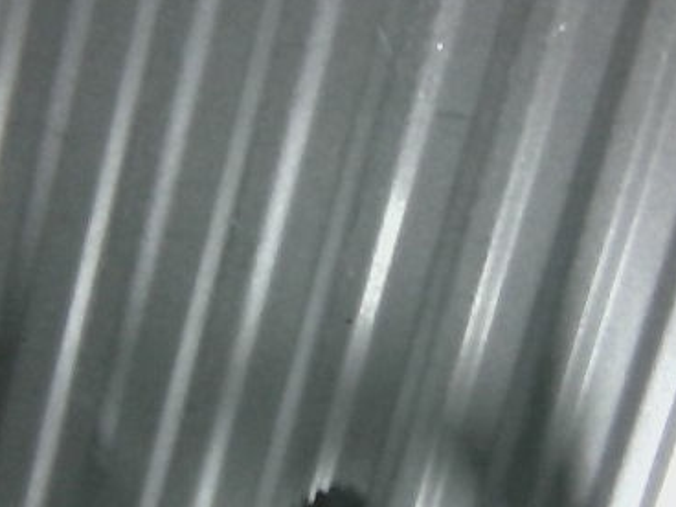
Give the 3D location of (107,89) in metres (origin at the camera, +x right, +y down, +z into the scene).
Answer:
(-0.040, -0.028, 0.149)

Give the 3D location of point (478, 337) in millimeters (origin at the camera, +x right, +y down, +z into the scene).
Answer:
(26, 15, 155)

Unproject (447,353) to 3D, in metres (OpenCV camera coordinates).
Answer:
(0.020, 0.018, 0.155)

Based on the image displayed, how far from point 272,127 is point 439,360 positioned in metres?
0.051

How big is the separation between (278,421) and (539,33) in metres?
0.083

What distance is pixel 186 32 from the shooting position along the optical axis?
0.487 ft

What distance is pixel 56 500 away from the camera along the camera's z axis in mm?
156

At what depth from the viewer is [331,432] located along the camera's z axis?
156 mm

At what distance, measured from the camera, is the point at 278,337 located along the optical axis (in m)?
0.154

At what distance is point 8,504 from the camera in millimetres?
155

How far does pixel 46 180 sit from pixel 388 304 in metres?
0.064

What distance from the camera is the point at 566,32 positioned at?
15.0 cm

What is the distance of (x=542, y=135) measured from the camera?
15.2 cm

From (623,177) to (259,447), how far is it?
0.082 meters

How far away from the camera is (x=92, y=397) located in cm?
15.4

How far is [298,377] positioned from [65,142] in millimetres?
58

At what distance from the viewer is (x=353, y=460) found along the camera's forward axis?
6.16 inches

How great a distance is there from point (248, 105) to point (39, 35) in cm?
3.7
